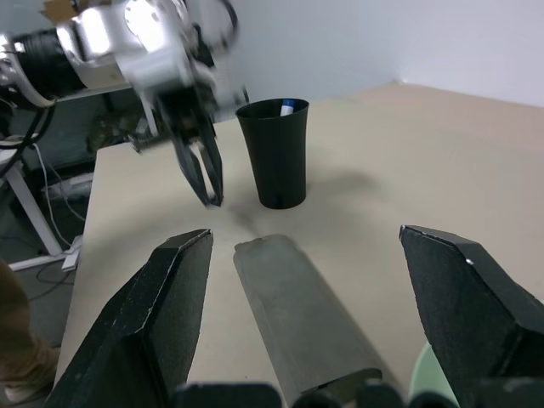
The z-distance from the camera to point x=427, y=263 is 85 millimeters.
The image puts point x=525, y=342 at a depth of 57 millimeters.
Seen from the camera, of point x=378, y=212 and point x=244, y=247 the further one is point x=378, y=212.
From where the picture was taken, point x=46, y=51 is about 292 millimeters away.
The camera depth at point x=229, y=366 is 232 millimeters.
